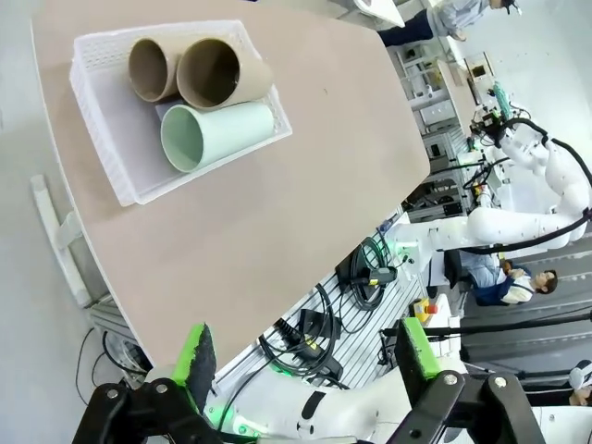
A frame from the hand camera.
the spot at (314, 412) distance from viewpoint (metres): 0.49
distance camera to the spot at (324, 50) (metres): 1.01
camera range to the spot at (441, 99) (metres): 2.89
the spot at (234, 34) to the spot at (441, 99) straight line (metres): 3.05
